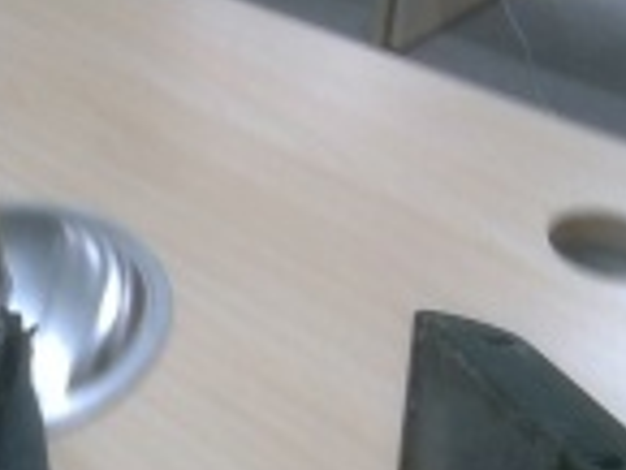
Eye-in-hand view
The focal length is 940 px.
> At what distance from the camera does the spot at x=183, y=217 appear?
0.425 m
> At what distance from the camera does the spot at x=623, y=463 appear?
0.073 m
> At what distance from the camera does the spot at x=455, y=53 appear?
1.812 m
